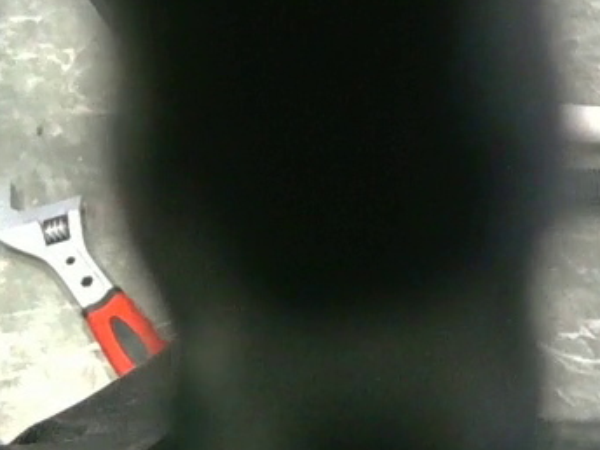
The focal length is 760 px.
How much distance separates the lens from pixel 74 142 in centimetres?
57.9

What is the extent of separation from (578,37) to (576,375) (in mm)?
273

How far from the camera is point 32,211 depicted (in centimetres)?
53.8

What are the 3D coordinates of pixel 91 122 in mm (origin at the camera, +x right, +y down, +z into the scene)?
(-158, -78, 586)

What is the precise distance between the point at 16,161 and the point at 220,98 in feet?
1.842

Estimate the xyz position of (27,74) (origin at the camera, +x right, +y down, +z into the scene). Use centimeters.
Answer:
(-21.8, -12.2, 61.9)

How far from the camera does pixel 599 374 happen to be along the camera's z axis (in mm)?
445

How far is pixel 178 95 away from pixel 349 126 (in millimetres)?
13

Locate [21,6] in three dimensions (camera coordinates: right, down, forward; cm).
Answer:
(-23.8, -18.8, 65.8)

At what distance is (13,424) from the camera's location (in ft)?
1.560

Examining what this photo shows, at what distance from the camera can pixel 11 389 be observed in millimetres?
487

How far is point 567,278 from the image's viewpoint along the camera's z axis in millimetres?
478

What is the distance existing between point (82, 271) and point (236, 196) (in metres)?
0.475

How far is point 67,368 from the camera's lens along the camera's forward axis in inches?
19.26

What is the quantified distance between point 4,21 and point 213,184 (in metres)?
0.664

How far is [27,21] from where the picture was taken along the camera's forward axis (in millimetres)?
648

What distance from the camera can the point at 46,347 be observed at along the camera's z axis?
49.8 centimetres
